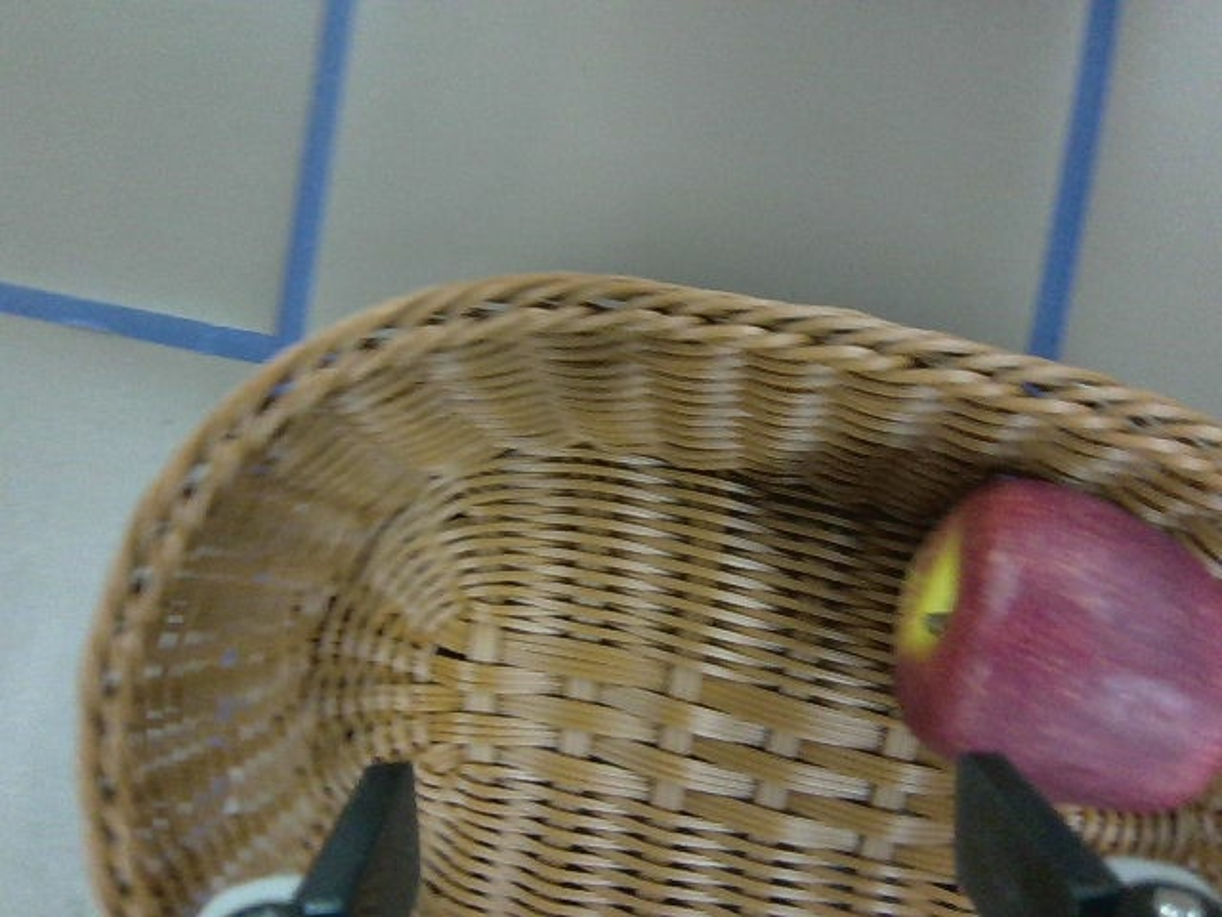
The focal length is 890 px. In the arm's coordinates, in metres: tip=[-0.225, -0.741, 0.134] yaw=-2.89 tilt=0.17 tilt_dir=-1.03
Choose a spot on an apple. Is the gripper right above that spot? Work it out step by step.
Apple: pixel (1058, 625)
Spot straight below the gripper: (673, 666)
Gap right in the picture ≈ 0.094 m
Gap up in the picture ≈ 0.018 m
Picture right, in the arm's axes = (cos(yaw), sin(yaw)) = (cos(-2.89), sin(-2.89)) = (-0.969, -0.249)
Picture up, in the arm's axes = (-sin(yaw), cos(yaw)) = (0.249, -0.969)
Move = gap right × picture right + gap up × picture up = 0.094 × (-0.969, -0.249) + 0.018 × (0.249, -0.969) = (-0.087, -0.041) m
New position = tip + move = (-0.225, -0.741) + (-0.087, -0.041) = (-0.312, -0.782) m
Distance to move = √((-0.087)² + (-0.041)²) = 0.096 m
Lined up (within 0.02 m)? 0.096 ≥ 0.02, so no
